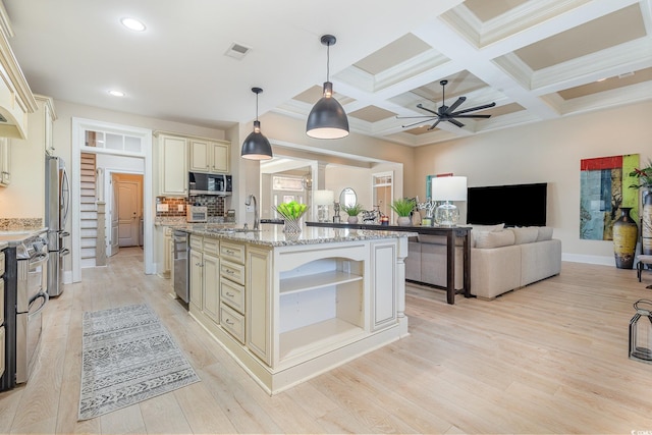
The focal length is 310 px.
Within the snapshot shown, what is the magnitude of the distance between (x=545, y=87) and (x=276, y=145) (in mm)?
4814

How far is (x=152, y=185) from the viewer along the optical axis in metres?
5.30

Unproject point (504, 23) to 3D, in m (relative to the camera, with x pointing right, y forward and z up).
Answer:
(2.02, 3.48, 2.19)

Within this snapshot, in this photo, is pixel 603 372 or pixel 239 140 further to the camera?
pixel 239 140

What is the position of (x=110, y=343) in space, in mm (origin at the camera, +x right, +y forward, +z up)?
(-1710, 2445, -1002)

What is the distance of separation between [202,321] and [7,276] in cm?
139

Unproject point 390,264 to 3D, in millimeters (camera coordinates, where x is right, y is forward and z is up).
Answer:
(520, 2479, -377)

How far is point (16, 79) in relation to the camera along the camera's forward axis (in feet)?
7.31

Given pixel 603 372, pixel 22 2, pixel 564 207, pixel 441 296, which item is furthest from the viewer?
pixel 564 207

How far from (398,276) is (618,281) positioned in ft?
13.6

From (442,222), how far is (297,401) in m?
2.84

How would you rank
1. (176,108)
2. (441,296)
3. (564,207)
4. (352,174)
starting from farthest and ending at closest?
(352,174), (564,207), (176,108), (441,296)

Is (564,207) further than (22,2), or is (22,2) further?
(564,207)

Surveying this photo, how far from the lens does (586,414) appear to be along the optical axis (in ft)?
5.19

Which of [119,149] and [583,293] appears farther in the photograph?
[119,149]

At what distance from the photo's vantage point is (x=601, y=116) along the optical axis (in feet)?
19.5

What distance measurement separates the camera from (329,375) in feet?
6.45

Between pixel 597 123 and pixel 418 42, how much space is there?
15.0ft

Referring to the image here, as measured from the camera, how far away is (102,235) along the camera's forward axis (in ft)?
19.7

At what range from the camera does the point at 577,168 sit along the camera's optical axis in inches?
246

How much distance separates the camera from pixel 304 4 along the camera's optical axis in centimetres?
248

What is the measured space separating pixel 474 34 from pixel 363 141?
4125 mm

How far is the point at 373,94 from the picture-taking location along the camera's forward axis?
5.11 metres
